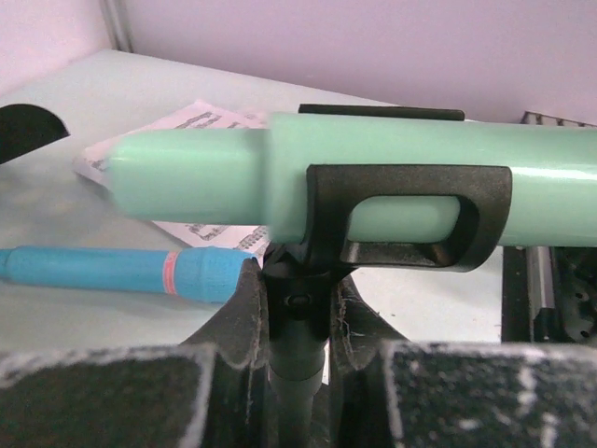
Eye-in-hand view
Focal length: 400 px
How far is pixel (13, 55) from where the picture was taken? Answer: About 23.9 in
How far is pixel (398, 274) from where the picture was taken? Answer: About 14.1 in
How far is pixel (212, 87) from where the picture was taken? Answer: About 24.7 in
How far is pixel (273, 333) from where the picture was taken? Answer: About 3.3 in
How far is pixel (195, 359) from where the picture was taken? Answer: About 1.3 in
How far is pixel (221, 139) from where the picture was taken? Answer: About 3.6 in
